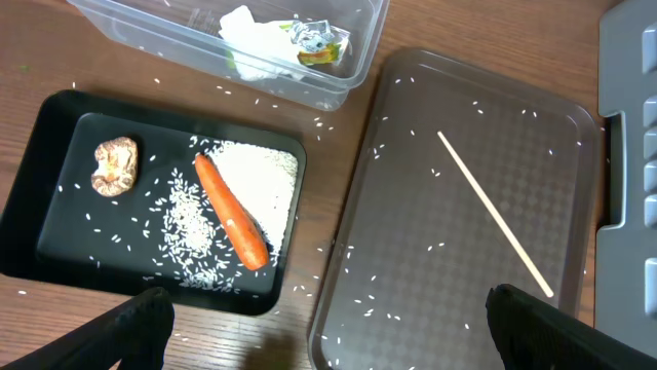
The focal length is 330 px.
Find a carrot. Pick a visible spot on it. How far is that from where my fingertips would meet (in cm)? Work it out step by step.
Where the fingertips would meet: pixel (327, 303), depth ~ 9.5 cm
Carrot: pixel (249, 246), depth ~ 34.5 cm
Ahead = object depth - fingertip depth = 34.5 - 9.5 = 25.0 cm
Right of the fingertips ~ -8.3 cm
Down from the fingertips ~ 2.9 cm
Total distance = sqrt(ahead**2 + right**2 + down**2) = sqrt(25.0**2 + (-8.3)**2 + 2.9**2) = 26.5 cm
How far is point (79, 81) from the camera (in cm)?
37.8
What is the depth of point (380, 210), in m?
0.393
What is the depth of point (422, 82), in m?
0.425
